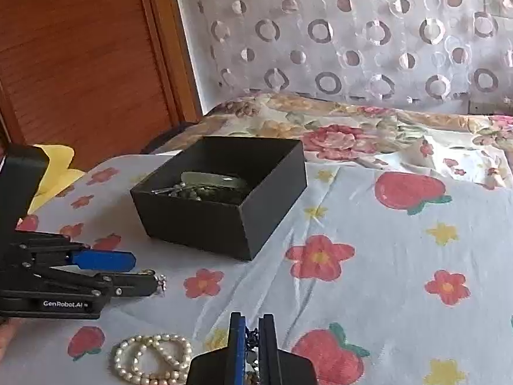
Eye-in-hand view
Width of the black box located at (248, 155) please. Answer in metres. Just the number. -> 0.158
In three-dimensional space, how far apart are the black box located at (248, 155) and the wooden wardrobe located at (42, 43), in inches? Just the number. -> 34.8
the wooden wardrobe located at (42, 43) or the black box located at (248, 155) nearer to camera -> black box
